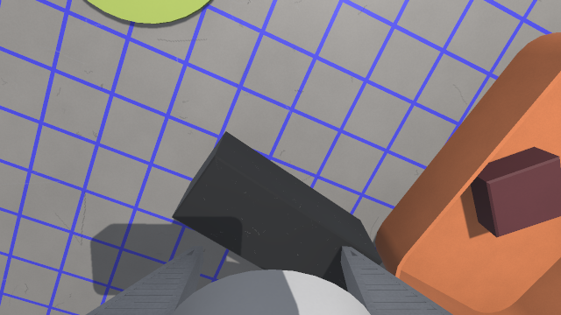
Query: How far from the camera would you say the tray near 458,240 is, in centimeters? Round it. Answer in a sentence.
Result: The estimated depth of the tray near 458,240 from the camera is 21 centimetres.
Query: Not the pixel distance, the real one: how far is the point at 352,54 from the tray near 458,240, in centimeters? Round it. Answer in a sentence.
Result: The real-world distance between the point at 352,54 and the tray near 458,240 is approximately 14 centimetres.
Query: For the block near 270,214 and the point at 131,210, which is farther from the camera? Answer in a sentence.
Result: Out of the block near 270,214 and the point at 131,210, the one further from the camera is the point at 131,210.
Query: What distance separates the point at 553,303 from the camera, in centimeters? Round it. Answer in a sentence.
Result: The range from the camera to the point at 553,303 is 21 centimetres.
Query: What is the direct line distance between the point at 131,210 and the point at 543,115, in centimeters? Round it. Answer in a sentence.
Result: The straight-line distance between the point at 131,210 and the point at 543,115 is 24 centimetres.
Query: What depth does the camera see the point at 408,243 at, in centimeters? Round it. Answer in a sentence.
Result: The camera sees the point at 408,243 at a depth of 18 centimetres.
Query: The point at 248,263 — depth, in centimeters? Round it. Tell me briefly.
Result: The depth of the point at 248,263 is 22 centimetres.
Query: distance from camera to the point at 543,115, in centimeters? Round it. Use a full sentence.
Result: The distance between the camera and the point at 543,115 comes out to 19 centimetres.
